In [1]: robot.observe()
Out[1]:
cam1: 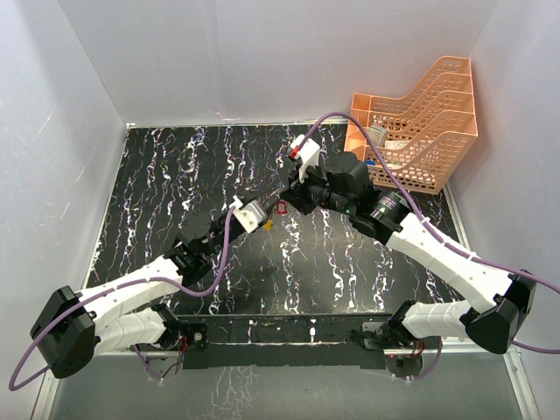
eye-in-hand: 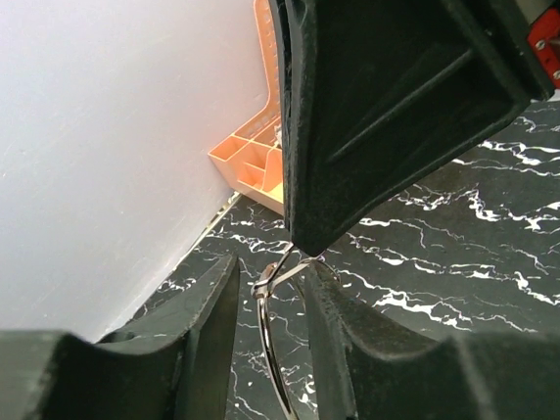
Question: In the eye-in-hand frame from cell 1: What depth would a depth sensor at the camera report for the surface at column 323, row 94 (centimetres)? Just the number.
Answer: 10.6

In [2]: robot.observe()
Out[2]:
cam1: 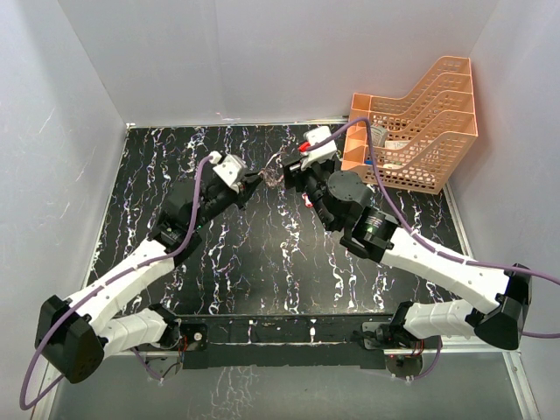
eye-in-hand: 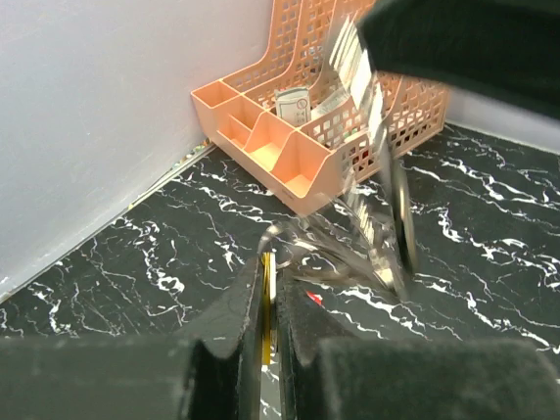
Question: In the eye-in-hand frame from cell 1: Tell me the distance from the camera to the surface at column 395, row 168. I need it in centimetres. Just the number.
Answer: 12.2

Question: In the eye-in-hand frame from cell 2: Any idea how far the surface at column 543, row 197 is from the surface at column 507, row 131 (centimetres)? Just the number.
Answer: 16.7

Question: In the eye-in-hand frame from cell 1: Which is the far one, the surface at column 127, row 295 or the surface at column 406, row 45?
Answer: surface at column 127, row 295

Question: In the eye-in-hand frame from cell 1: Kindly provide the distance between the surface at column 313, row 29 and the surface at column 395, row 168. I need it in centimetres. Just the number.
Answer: 5.1

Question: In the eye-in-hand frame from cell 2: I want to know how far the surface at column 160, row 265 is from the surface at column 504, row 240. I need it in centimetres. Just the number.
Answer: 47.1

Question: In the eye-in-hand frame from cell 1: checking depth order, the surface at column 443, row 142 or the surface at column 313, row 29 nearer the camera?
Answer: surface at column 313, row 29

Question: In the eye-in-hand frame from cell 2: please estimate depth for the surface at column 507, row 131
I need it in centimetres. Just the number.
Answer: 66.5

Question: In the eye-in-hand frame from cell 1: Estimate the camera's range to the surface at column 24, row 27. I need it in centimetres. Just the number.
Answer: 52.8

